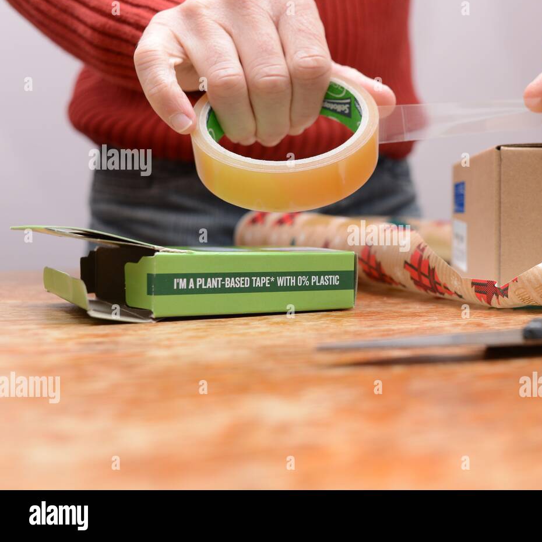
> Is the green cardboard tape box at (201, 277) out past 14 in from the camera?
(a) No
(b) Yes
b
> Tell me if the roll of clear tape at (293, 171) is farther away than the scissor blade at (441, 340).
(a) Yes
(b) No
a
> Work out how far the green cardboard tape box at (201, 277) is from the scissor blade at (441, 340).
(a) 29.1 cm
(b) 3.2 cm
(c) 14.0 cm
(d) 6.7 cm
c
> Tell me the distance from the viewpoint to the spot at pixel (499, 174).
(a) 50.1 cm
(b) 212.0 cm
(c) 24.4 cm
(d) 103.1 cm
a
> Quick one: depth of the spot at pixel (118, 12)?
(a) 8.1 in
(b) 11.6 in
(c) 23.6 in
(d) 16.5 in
c
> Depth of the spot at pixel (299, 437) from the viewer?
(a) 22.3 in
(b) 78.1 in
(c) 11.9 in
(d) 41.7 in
c
